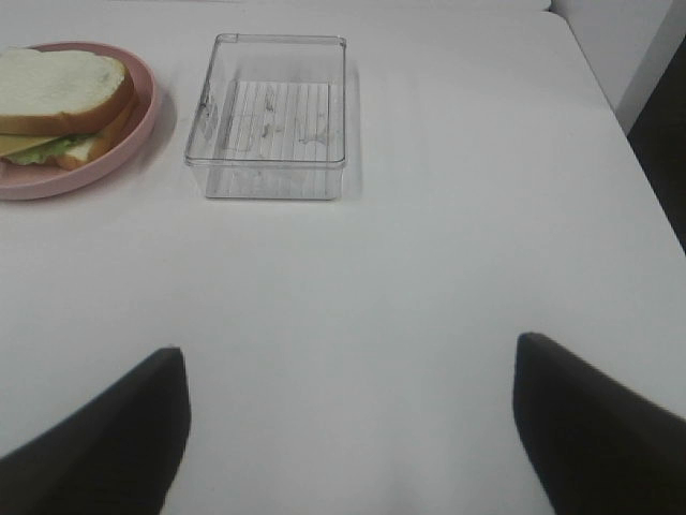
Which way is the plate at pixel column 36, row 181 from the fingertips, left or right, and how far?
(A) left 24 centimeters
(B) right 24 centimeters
(A) left 24 centimeters
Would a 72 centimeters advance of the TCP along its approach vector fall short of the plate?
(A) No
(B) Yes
(A) No
